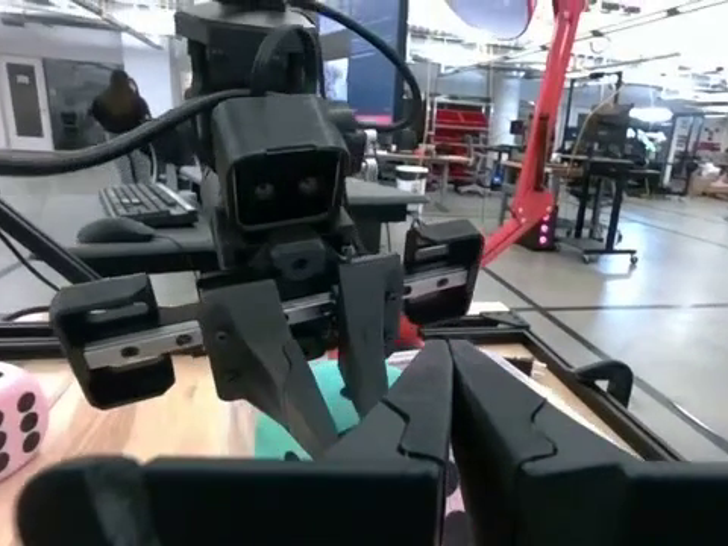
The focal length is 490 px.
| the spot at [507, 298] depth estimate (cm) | 345 |
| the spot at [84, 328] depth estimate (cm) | 19 |
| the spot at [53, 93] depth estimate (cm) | 506 |
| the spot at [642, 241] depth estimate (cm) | 512 |
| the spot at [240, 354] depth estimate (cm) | 20 |
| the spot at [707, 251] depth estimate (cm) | 493 |
